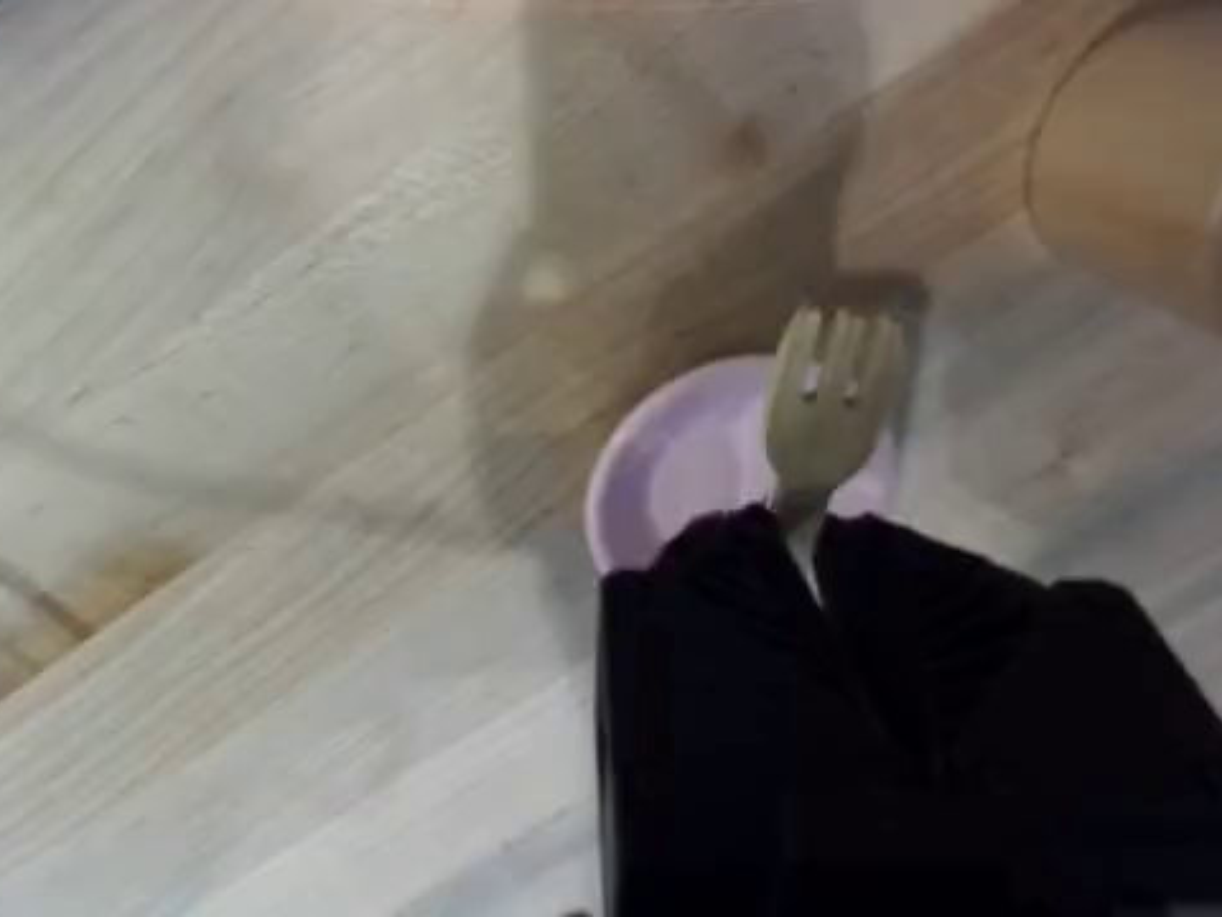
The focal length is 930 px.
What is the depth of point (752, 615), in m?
0.157
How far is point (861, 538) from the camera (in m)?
0.179
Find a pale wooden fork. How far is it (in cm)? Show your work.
Location: (838, 360)
Opposite edges: (812, 517), (849, 311)
Size in the image = √((849 − 812)² + (517 − 311)²) = 209 px
Real size ≈ 4.3 cm
Depth = focal length × real size / size in the image = 930 × 4.3 / 209 = 19.1 cm
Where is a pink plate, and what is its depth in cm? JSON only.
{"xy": [681, 469], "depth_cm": 23.3}
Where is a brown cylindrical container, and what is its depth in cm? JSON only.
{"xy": [1218, 164], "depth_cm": 16.1}
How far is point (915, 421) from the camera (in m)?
0.242
